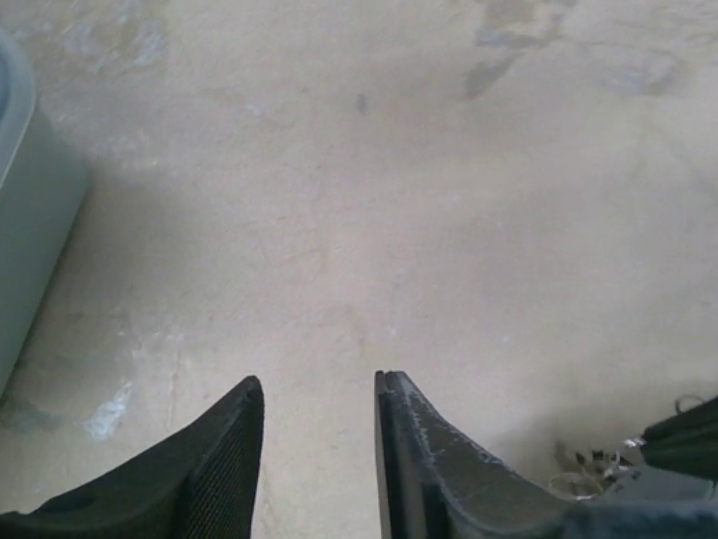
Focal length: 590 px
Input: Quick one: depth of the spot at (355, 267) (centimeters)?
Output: About 28.9 cm.
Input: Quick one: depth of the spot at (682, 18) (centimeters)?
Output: About 32.2 cm.
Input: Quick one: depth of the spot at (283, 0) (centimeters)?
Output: About 29.6 cm.
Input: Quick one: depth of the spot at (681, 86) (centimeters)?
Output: About 31.9 cm.
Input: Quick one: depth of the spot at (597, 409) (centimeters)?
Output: About 29.8 cm.
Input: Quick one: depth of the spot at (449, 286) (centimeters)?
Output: About 29.4 cm.
